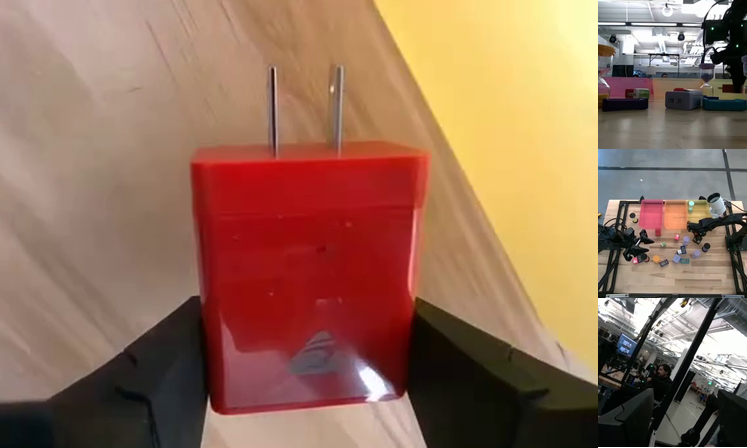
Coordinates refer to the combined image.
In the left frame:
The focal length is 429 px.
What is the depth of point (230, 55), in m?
0.118
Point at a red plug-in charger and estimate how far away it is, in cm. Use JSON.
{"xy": [308, 275], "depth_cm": 8.3}
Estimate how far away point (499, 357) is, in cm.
7.1
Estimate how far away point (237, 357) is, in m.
0.086
